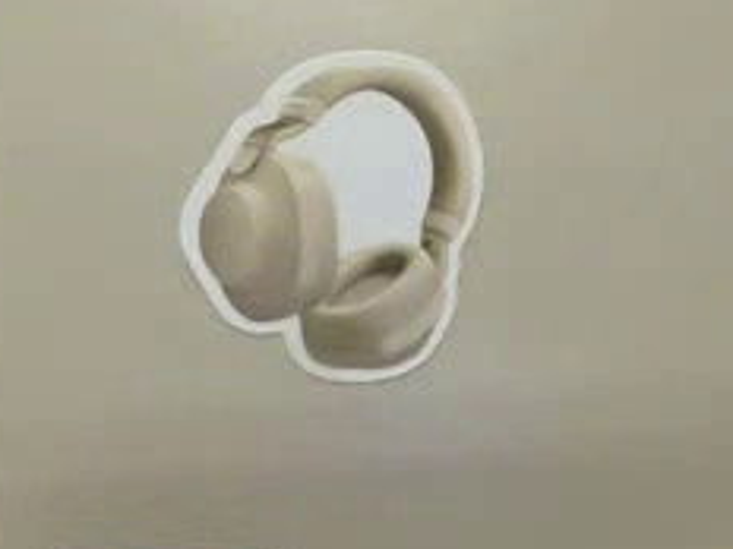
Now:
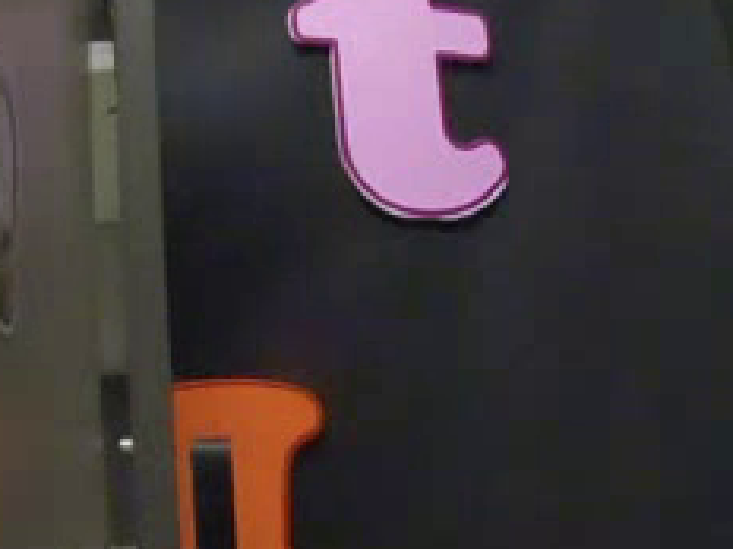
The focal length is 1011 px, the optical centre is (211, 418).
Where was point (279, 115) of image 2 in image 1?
out of view
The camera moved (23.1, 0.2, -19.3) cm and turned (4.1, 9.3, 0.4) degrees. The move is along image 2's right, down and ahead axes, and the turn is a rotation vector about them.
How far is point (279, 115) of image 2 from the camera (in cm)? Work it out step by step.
Match in image 1: out of view, so can't triangulate
Depth by eye ≈ 89.1 cm
